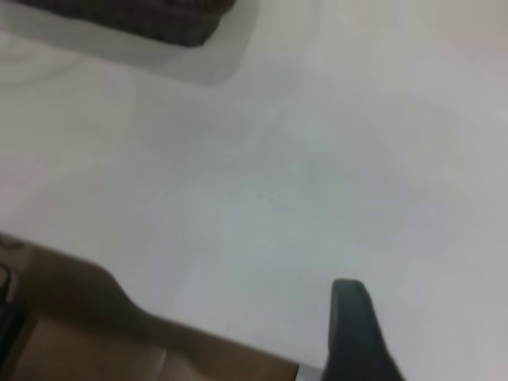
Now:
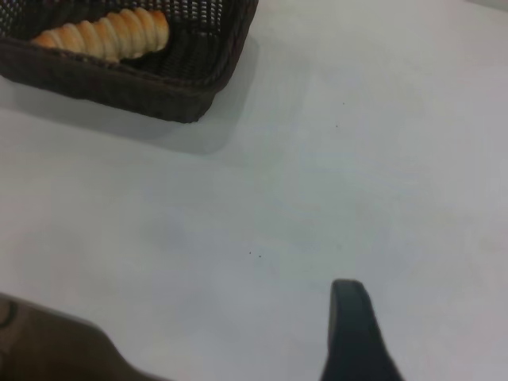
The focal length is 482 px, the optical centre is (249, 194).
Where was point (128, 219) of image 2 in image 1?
[131, 154]
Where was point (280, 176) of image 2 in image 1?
[293, 108]
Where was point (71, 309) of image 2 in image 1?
[74, 249]
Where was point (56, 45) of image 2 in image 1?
out of view
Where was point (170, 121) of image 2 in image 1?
[173, 44]
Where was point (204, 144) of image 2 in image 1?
[210, 71]
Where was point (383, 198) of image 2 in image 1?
[404, 133]
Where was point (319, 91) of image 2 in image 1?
[339, 9]
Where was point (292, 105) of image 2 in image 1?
[308, 26]
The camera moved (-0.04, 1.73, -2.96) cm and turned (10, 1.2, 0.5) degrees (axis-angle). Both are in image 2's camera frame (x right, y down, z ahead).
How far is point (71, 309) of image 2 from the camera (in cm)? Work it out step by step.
In image 1: (74, 249)
Lens distortion: small
Corrected for the turn = (74, 249) rotated by (-10, -1.2, -0.5) degrees = (57, 339)
Parallax in y = 339 − 309 = 30 px
Pixels from centre = 339 − 194 = 145 px
Depth = (focal length × move down − pixels from centre × move ahead) / parallax = (482 × 1.73 − 145 × (-2.96)) / 30 = (833.86 − (-429.2)) / 30 = 1263.06 / 30 = 42.1 cm
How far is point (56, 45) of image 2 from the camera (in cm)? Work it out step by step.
In image 1: out of view, so can't triangulate
Depth ≈ 48.1 cm
